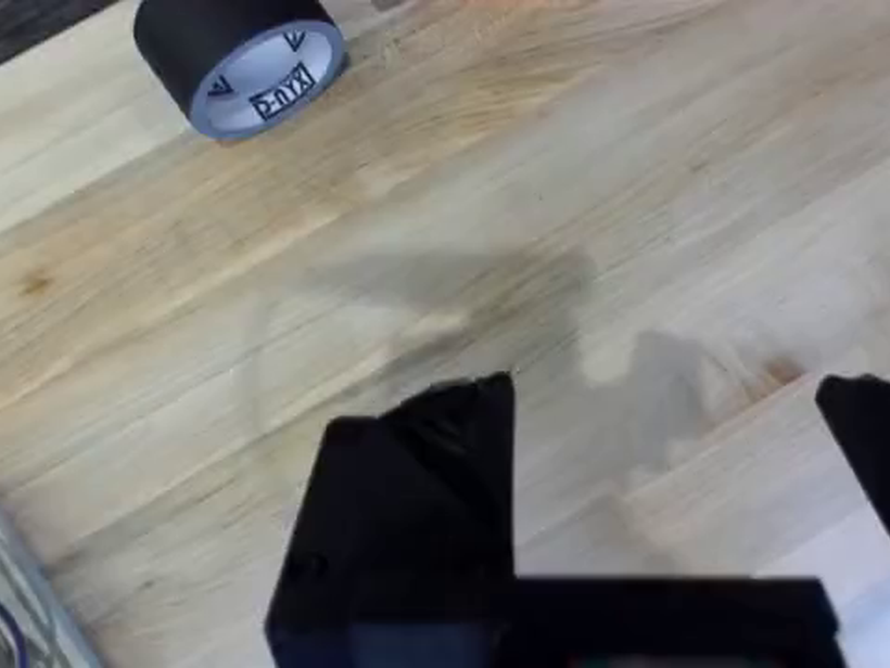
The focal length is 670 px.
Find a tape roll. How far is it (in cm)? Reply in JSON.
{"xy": [256, 77], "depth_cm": 39.9}
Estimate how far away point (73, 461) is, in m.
0.401
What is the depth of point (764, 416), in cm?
42.3
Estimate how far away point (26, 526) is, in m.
0.400
